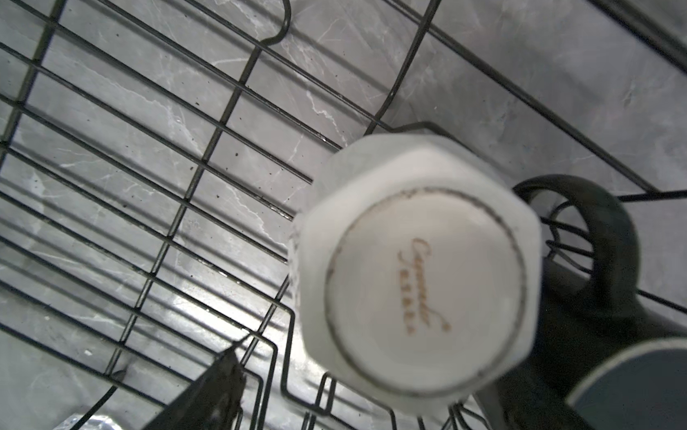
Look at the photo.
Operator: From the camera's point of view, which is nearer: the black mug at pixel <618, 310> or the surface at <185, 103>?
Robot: The black mug at pixel <618, 310>.
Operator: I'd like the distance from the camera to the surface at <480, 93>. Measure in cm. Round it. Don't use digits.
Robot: Eighteen centimetres.
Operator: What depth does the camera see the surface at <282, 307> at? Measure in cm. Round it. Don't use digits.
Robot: Twenty-one centimetres.
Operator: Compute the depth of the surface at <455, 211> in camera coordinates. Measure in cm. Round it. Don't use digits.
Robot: Six centimetres.
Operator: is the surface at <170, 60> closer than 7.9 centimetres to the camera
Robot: No.
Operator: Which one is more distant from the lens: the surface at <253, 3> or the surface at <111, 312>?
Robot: The surface at <111, 312>.
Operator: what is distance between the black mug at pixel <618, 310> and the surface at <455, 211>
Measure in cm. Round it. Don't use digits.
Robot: Eight centimetres.
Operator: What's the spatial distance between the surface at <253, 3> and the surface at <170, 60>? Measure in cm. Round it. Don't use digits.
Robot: Six centimetres.
